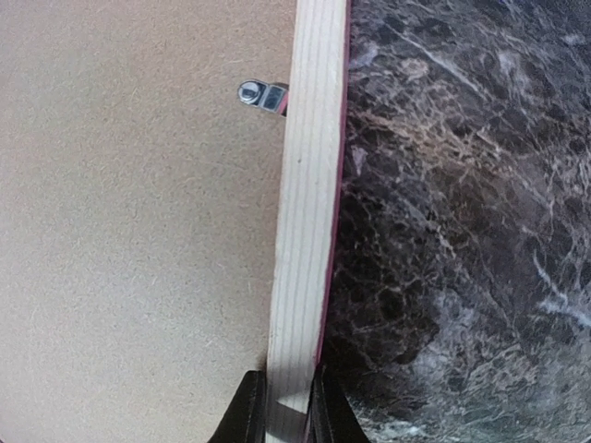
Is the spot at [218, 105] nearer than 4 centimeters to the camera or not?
nope

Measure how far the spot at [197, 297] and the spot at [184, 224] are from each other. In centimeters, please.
approx 2.6 centimeters

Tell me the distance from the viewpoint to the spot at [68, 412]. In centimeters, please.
The depth is 12.9 centimeters.

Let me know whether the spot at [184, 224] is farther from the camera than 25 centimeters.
nope

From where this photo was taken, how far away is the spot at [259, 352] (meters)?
Looks like 0.104 meters.

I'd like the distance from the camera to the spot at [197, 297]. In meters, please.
0.107 meters.

